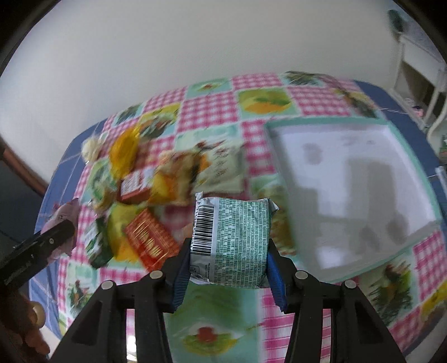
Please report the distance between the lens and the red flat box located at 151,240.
Around 20.0 centimetres.
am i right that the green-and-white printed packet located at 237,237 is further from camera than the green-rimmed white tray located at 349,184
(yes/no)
No.
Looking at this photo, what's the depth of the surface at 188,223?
Around 21.6 centimetres.
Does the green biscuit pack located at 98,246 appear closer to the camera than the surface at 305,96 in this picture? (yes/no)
Yes.
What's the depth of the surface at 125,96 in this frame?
Around 40.0 centimetres.
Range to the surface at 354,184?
Around 19.4 centimetres.
